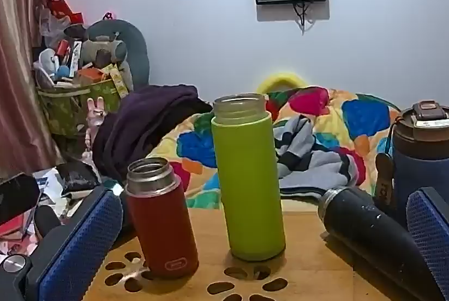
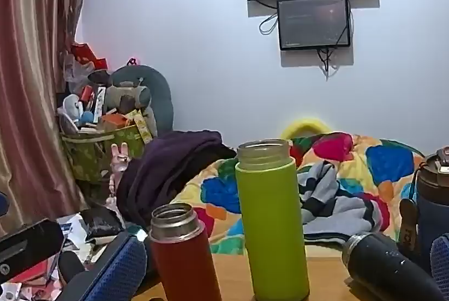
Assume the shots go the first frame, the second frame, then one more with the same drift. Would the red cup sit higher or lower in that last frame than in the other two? lower
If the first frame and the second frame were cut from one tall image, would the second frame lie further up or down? up
